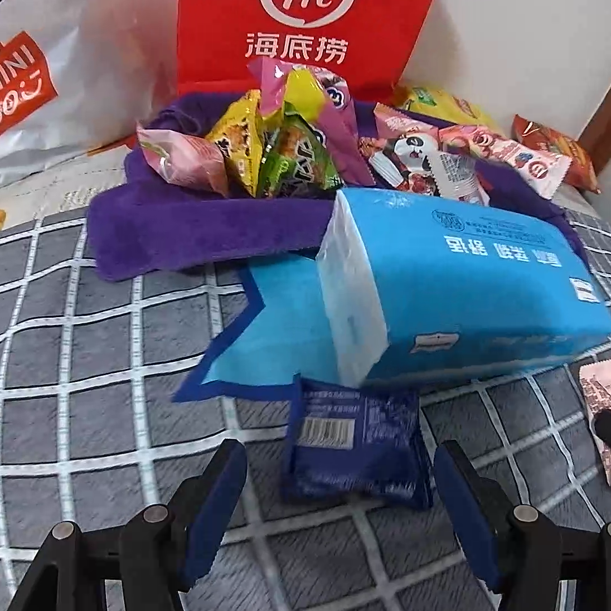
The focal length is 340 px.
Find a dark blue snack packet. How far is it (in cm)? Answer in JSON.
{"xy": [350, 441], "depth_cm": 13.0}
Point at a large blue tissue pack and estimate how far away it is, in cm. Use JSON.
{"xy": [434, 288], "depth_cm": 12.2}
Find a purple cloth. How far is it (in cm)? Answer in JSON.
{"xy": [143, 225], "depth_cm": 13.8}
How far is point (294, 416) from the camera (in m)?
0.14
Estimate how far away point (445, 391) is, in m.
0.17
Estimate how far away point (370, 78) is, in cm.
25.7
